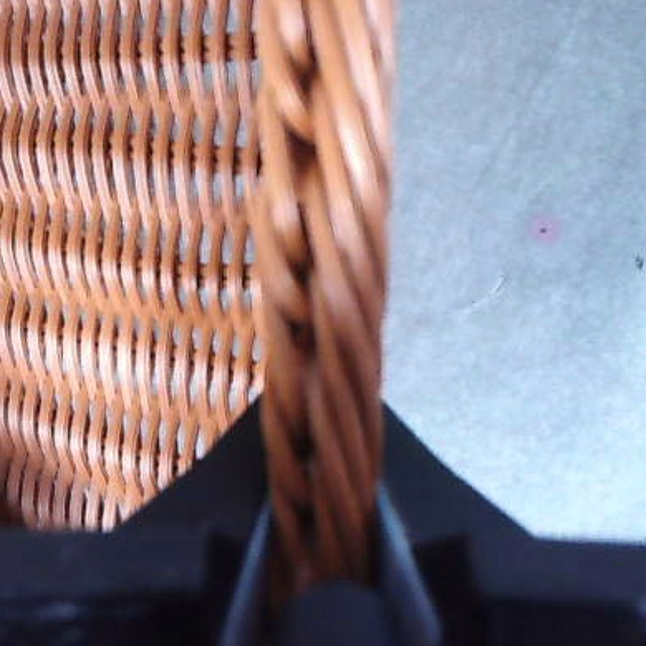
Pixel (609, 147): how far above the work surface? approx. 0mm
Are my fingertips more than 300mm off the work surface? no
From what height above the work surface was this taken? approx. 290mm
